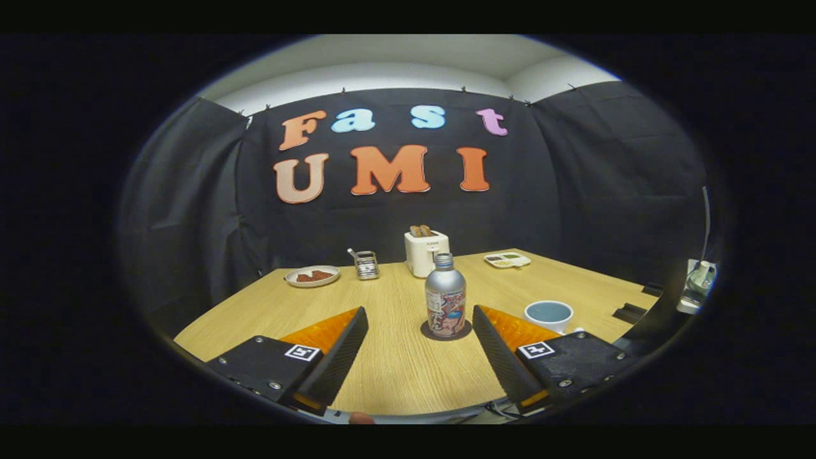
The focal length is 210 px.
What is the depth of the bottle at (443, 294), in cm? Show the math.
True span ≈ 6.6 cm
Edge pixels: (425, 294), (466, 294)
Span in the image = 466 − 425 = 41 px
Distance = focal length × true span ÷ span in the image = 210 × 6.6 ÷ 41 = 33.8 cm
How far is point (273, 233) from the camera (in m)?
0.864
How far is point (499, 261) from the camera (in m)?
0.728
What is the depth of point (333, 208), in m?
0.878
